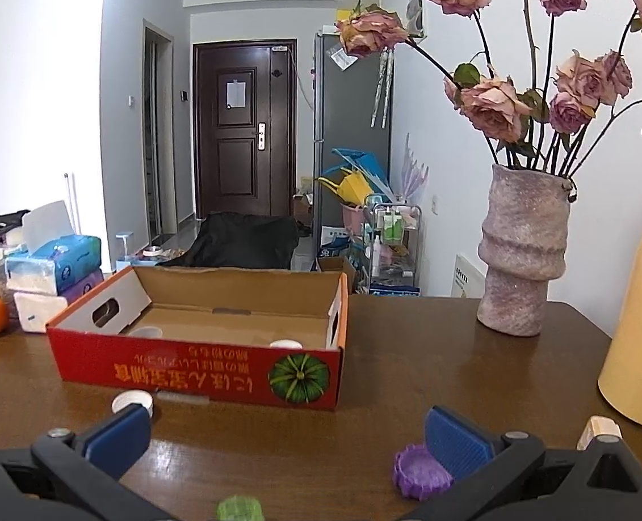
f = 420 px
I want the one farther from the camera, the spot at pixel <412, 235> or the spot at pixel <469, 400>.
A) the spot at pixel <412, 235>
B) the spot at pixel <469, 400>
Answer: A)
I want the one farther from the camera, the spot at pixel <229, 492> or the spot at pixel <47, 63>.
A) the spot at pixel <229, 492>
B) the spot at pixel <47, 63>
Answer: B)
I want the one farther from the camera, the spot at pixel <330, 262> or the spot at pixel <132, 246>.
A) the spot at pixel <132, 246>
B) the spot at pixel <330, 262>
Answer: A)
Quick one: depth of the spot at pixel <130, 208>?
A) 5.6 metres
B) 3.1 metres
Answer: B)
Calculate the distance from the spot at pixel <330, 262> to the spot at pixel <132, 246>.
A) 0.8 metres
B) 3.6 metres
C) 1.7 metres
Answer: C)
